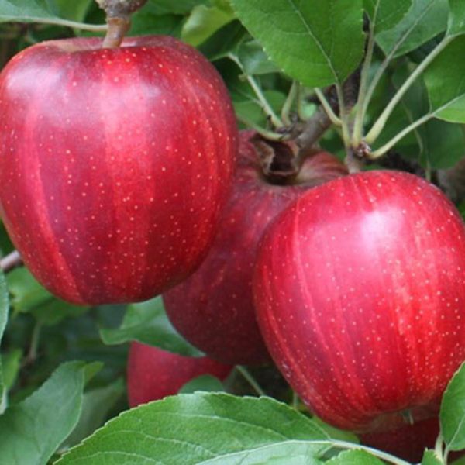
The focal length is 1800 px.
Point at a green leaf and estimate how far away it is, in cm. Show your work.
Location: (149, 329)
Opposite edges: (101, 329), (202, 353)
Apparent size = sqrt((202 - 101)^2 + (353 - 329)^2) = 104 px
Actual size: about 3.9 cm
Distance = focal length * actual size / apparent size = 1800 * 3.9 / 104 = 67.5 cm
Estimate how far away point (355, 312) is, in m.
0.516
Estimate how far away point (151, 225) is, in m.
0.523
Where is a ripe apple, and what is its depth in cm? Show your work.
Location: (235, 254)
Opposite edges: (201, 349), (284, 145)
Apparent size = sqrt((284 - 201)^2 + (349 - 145)^2) = 220 px
Actual size: about 7.2 cm
Distance = focal length * actual size / apparent size = 1800 * 7.2 / 220 = 58.9 cm
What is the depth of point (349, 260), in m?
0.515
